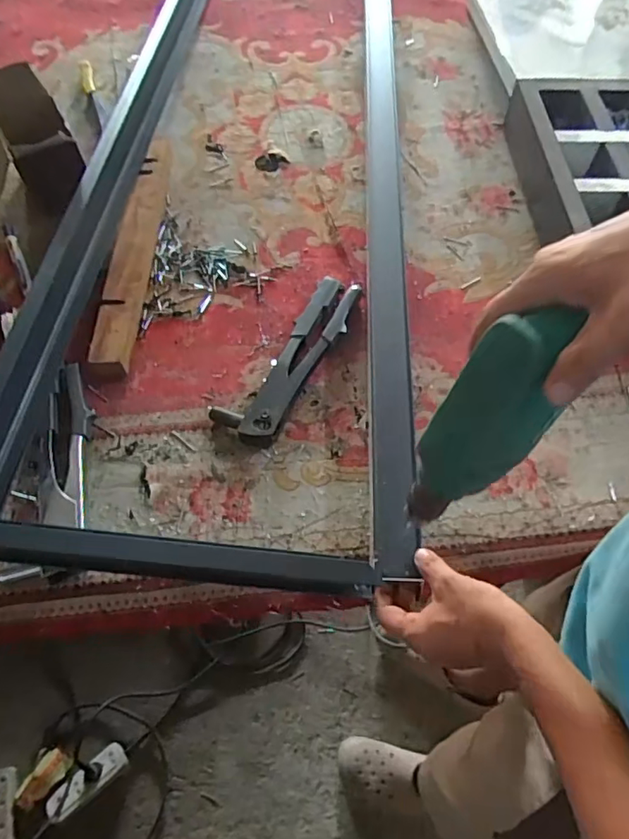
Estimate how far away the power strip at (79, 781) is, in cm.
102.9
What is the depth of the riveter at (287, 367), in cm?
64.7
